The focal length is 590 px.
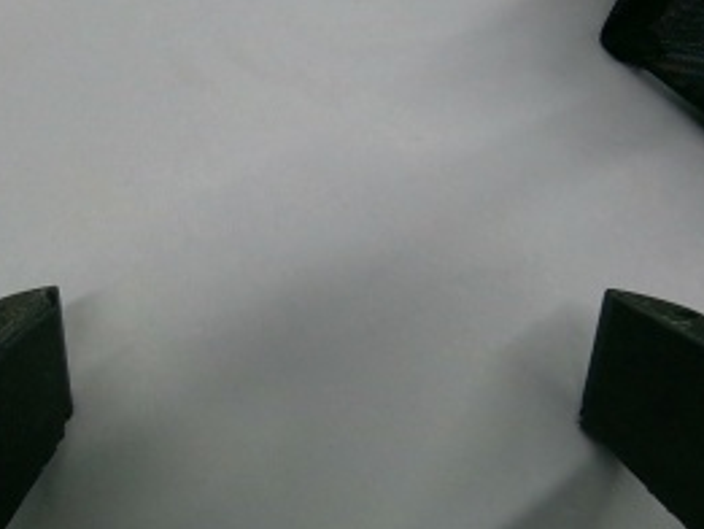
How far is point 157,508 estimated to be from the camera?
0.303 feet

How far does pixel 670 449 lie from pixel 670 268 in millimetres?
55

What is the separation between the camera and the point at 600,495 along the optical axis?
0.334 ft

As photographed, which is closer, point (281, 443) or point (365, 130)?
point (281, 443)

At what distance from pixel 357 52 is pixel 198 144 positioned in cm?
4.6

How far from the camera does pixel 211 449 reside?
0.10 metres

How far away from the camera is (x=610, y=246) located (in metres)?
0.12

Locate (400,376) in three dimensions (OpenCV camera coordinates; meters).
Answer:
(0.008, 0.020, 0.107)

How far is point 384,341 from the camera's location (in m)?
0.11

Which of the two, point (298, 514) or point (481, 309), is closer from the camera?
point (298, 514)

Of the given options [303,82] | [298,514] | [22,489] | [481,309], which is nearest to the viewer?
[22,489]

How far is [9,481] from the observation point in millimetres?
66

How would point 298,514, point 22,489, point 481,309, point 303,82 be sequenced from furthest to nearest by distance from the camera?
point 303,82
point 481,309
point 298,514
point 22,489

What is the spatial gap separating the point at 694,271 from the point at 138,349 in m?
0.11

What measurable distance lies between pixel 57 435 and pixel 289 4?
118mm

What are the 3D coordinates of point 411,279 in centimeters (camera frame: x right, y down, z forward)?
(1.1, 0.3, 11.7)

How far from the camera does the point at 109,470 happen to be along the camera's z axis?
0.309 feet

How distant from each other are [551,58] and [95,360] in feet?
0.41

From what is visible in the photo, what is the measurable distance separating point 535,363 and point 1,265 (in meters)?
0.10

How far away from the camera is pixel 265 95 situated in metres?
0.14

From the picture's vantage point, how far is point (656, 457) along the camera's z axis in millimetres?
78

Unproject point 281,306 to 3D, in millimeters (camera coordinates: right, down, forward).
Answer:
(-14, 8, 111)
